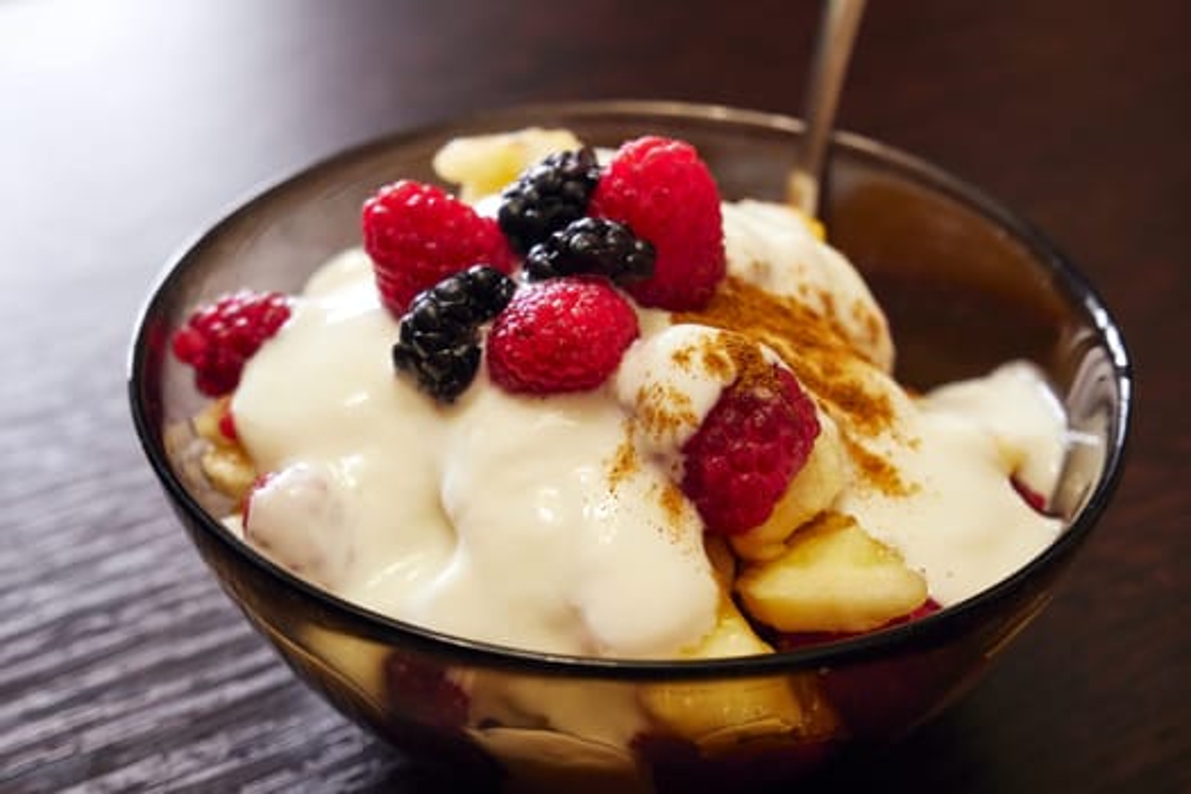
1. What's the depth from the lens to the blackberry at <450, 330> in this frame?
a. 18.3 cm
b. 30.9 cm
b. 30.9 cm
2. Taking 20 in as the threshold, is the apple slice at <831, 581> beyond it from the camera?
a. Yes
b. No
b. No
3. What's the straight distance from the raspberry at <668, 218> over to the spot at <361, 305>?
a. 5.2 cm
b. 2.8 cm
a. 5.2 cm
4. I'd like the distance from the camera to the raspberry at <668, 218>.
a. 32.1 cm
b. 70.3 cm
a. 32.1 cm
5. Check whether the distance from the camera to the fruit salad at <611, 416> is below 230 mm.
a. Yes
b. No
b. No
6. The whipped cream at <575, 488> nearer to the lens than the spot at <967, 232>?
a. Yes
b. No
a. Yes
